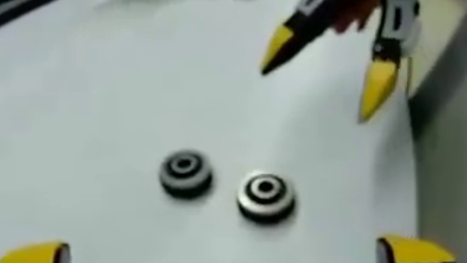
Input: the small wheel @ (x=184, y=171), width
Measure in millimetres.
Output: approximately 41 mm
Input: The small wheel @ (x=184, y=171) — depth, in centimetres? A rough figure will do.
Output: approximately 24 cm
